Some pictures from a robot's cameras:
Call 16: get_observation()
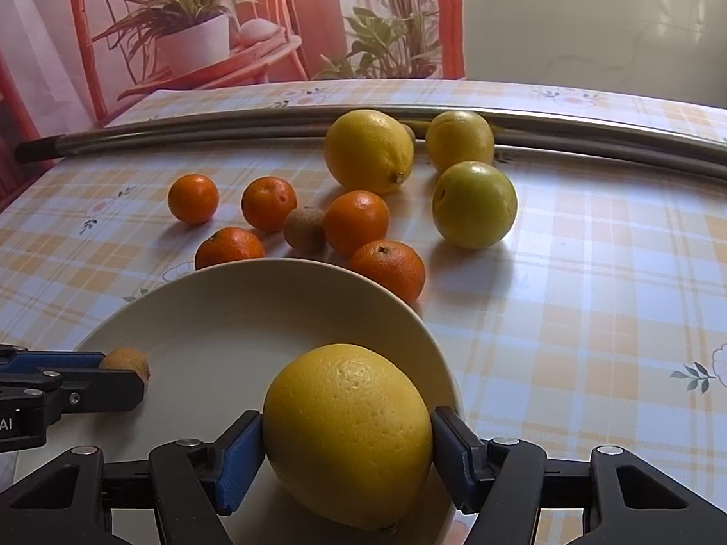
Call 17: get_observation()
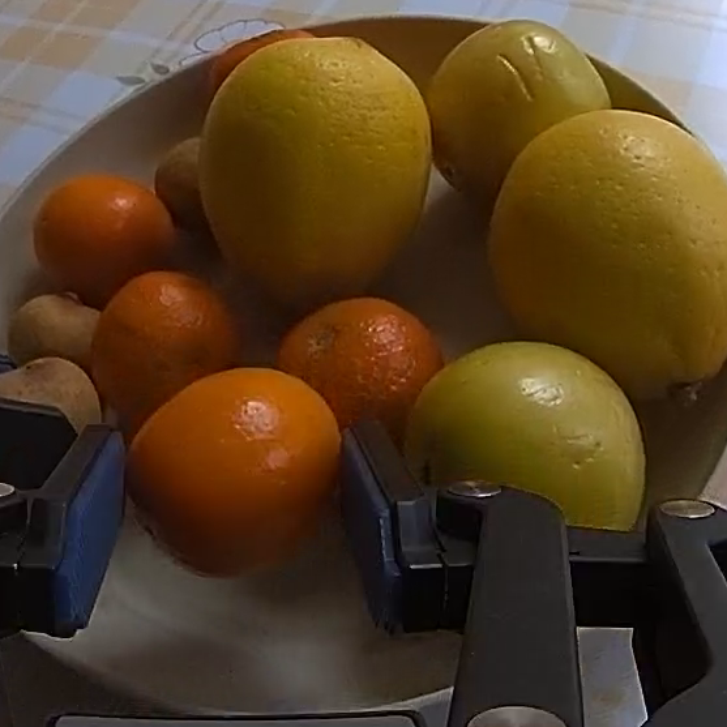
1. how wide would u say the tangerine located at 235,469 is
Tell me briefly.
Maybe 34 mm.
